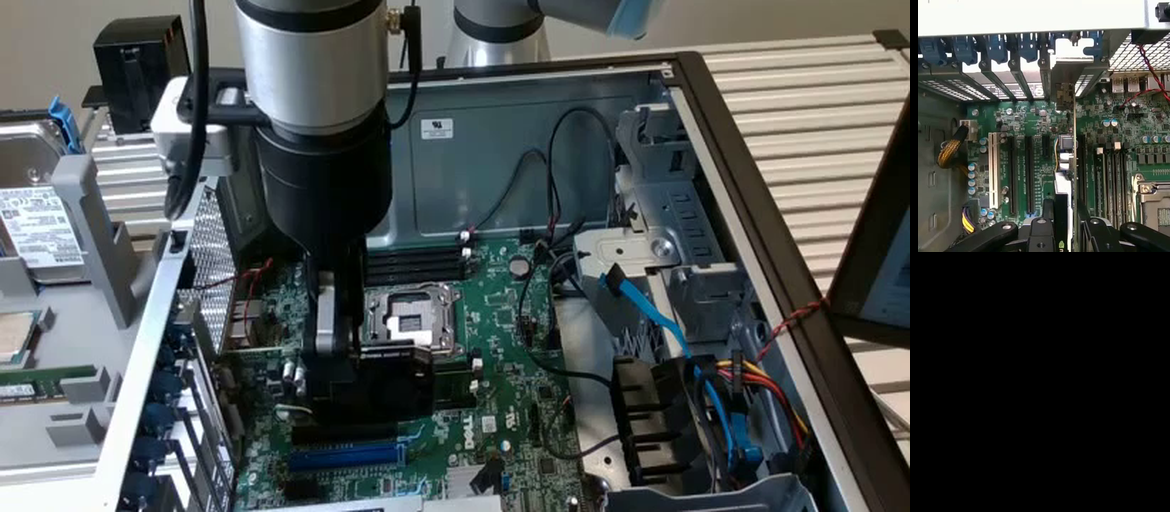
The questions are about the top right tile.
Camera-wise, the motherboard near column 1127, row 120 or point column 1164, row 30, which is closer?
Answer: point column 1164, row 30
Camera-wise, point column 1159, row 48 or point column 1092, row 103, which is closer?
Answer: point column 1159, row 48
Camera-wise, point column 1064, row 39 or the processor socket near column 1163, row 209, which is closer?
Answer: point column 1064, row 39
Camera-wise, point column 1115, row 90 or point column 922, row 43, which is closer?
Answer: point column 922, row 43
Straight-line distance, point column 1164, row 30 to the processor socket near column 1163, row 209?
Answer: ~0.212 m
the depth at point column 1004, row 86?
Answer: ~0.188 m
